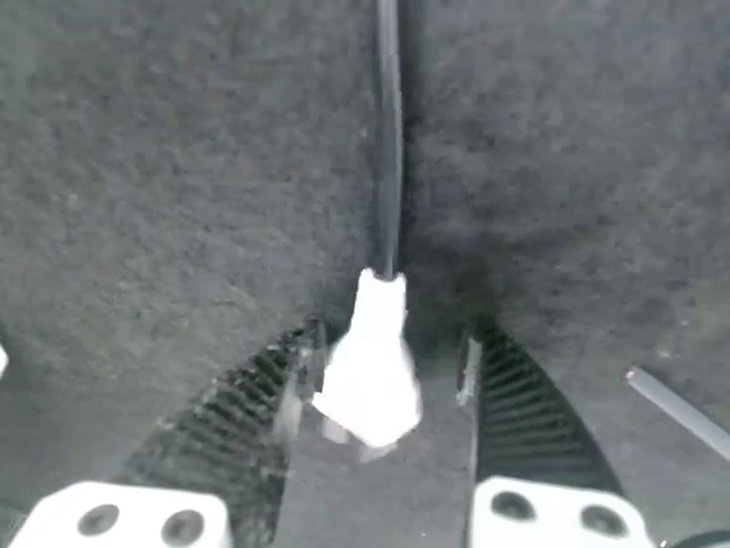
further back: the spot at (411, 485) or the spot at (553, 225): The spot at (411, 485)
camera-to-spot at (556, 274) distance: 3.9 in
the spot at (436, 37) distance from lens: 2.8 in
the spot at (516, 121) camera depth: 3.1 in
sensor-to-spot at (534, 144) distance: 3.2 in
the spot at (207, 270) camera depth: 4.2 in
